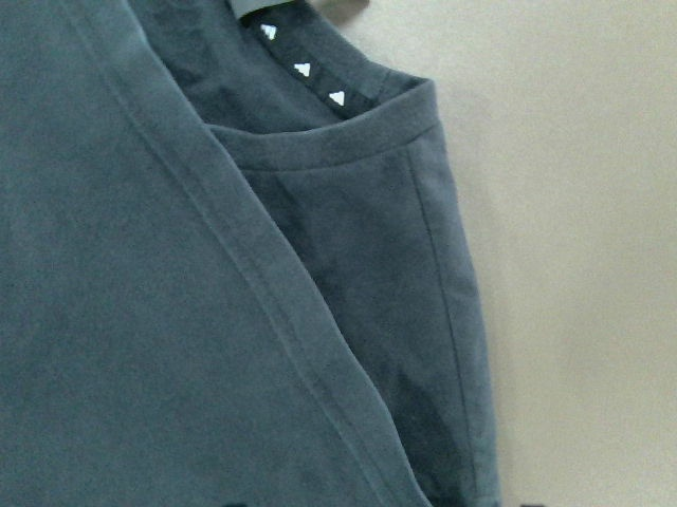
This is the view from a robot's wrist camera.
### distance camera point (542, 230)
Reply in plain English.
It's 183 millimetres away.

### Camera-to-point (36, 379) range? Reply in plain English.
191 millimetres.

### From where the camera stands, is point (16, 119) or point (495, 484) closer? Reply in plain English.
That's point (495, 484).

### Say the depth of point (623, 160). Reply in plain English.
183 millimetres from the camera.

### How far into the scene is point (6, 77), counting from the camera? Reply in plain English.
The camera is 200 millimetres from point (6, 77).

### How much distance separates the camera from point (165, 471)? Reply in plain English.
182 millimetres, roughly.

